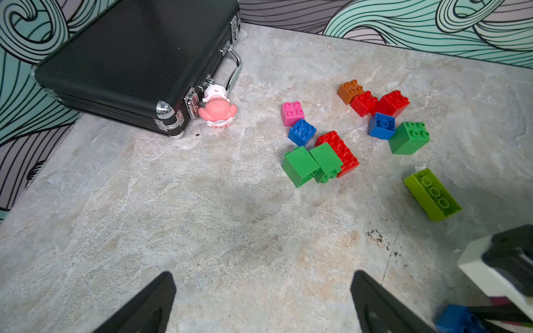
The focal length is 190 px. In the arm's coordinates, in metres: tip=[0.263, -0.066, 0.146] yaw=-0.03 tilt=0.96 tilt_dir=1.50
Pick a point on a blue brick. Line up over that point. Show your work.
Blue brick: pixel (459, 318)
Spot straight below the gripper: (255, 275)
Offset right in the image ~ 0.215 m
Offset up in the image ~ -0.038 m
Image right, in the arm's axes = (cos(yaw), sin(yaw)) = (cos(-0.03), sin(-0.03)) = (1.000, -0.030)
Image up, in the arm's axes = (-sin(yaw), cos(yaw)) = (0.030, 1.000)
Move = offset right * image right + offset up * image up = 0.215 * (1.000, -0.030) + (-0.038) * (0.030, 1.000) = (0.214, -0.044) m
Goal = tip + move = (0.263, -0.066) + (0.214, -0.044) = (0.477, -0.110) m
Distance to move = sqrt(0.214**2 + (-0.044)**2) = 0.218 m
Lined up before the move (within 0.02 m)? 0.218 >= 0.02, so no
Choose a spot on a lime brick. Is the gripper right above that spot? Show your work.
Lime brick: pixel (432, 194)
Spot straight below the gripper: (255, 275)
Offset right in the image ~ 0.240 m
Offset up in the image ~ 0.092 m
Image right, in the arm's axes = (cos(yaw), sin(yaw)) = (cos(-0.03), sin(-0.03)) = (1.000, -0.030)
Image up, in the arm's axes = (-sin(yaw), cos(yaw)) = (0.030, 1.000)
Move = offset right * image right + offset up * image up = 0.240 * (1.000, -0.030) + 0.092 * (0.030, 1.000) = (0.243, 0.085) m
Goal = tip + move = (0.263, -0.066) + (0.243, 0.085) = (0.506, 0.019) m
Distance to move = sqrt(0.243**2 + 0.085**2) = 0.257 m
Lined up (within 0.02 m)? 0.257 >= 0.02, so no
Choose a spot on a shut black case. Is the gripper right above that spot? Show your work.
Shut black case: pixel (130, 57)
Spot straight below the gripper: (255, 275)
Offset right in the image ~ -0.194 m
Offset up in the image ~ 0.269 m
Image right, in the arm's axes = (cos(yaw), sin(yaw)) = (cos(-0.03), sin(-0.03)) = (1.000, -0.030)
Image up, in the arm's axes = (-sin(yaw), cos(yaw)) = (0.030, 1.000)
Move = offset right * image right + offset up * image up = -0.194 * (1.000, -0.030) + 0.269 * (0.030, 1.000) = (-0.186, 0.275) m
Goal = tip + move = (0.263, -0.066) + (-0.186, 0.275) = (0.077, 0.209) m
Distance to move = sqrt((-0.186)**2 + 0.275**2) = 0.332 m
Lined up (within 0.02 m)? 0.332 >= 0.02, so no
